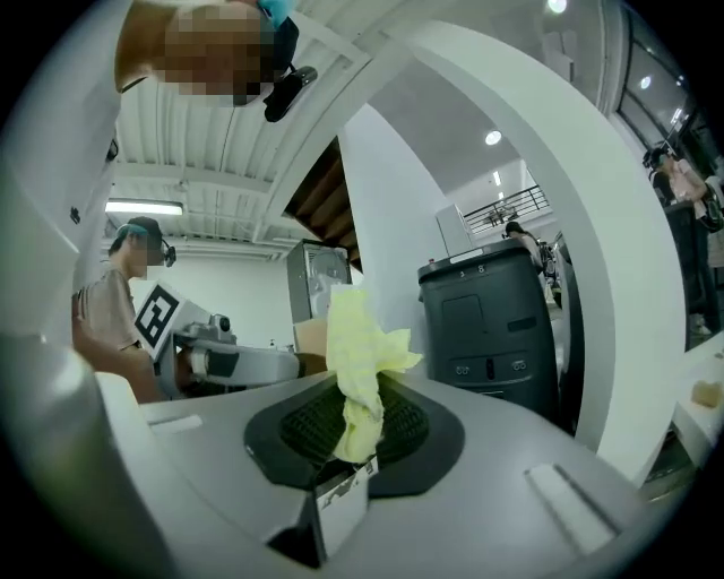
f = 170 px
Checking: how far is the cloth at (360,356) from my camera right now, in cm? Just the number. 9.6
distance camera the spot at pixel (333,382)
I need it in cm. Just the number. 9.0
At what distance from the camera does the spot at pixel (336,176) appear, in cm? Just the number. 171.6
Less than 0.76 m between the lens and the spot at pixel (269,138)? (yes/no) no
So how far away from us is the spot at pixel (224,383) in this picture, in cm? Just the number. 10.1
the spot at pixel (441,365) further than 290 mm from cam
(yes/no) yes
